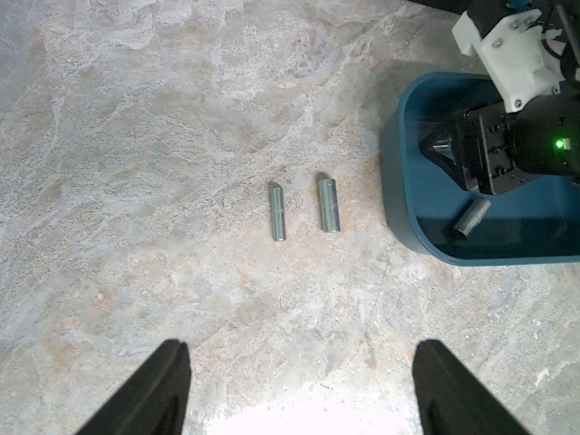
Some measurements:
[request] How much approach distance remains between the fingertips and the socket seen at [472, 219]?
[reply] Close to 20.5 cm.
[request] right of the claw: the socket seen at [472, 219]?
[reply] Yes
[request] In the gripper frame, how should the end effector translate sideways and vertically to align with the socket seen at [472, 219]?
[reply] The gripper should go 17.3 cm right and 9.3 cm down.
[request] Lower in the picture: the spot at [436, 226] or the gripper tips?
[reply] In the picture, the gripper tips appear lower than the spot at [436, 226].
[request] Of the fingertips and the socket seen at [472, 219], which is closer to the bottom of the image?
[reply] The fingertips are nearer the bottom of the image than the socket seen at [472, 219].
